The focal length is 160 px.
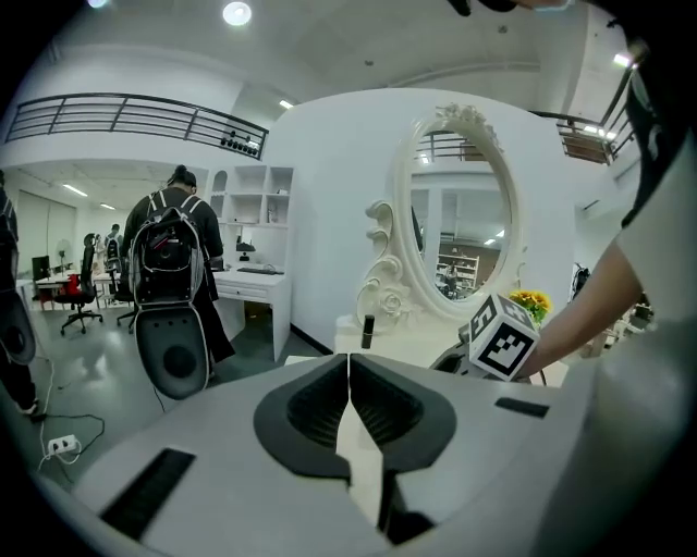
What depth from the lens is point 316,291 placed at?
161.5cm

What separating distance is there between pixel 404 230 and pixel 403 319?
223 mm

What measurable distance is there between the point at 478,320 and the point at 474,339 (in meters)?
0.031

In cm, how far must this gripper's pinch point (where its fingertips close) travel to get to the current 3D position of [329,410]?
4.4

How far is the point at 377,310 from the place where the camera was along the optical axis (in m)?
0.382

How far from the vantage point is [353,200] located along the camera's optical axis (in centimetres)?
132.9

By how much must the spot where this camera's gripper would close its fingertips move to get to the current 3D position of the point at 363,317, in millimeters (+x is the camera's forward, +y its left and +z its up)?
(271, -29, -42)

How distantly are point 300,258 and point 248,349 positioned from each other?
112.9 centimetres

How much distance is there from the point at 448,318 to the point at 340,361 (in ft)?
1.419

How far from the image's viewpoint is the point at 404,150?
1.091ft

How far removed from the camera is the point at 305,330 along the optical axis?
175.8cm

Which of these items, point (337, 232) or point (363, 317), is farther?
point (337, 232)

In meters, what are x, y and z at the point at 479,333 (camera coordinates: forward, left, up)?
(0.161, -0.158, -0.068)

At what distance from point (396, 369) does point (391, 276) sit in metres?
0.320

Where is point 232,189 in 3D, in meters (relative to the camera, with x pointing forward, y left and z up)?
(1.441, 1.244, 0.943)

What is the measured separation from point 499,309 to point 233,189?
215.6 cm

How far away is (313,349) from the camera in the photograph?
166.2cm

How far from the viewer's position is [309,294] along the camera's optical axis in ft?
5.489

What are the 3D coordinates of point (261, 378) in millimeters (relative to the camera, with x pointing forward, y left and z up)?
(66, 41, -48)

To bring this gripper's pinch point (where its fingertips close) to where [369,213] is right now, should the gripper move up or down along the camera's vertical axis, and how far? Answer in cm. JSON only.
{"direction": "up", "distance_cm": 20.3}

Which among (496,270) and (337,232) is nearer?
(496,270)

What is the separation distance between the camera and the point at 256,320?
6.868 ft

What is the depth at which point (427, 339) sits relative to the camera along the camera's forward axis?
0.399 meters

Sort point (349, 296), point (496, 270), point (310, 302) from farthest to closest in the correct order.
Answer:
point (310, 302)
point (349, 296)
point (496, 270)

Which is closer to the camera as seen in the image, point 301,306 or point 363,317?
point 363,317

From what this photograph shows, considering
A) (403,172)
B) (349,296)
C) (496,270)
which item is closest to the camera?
(403,172)

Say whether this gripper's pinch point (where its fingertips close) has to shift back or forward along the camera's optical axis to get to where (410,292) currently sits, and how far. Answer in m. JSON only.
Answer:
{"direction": "forward", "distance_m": 0.285}
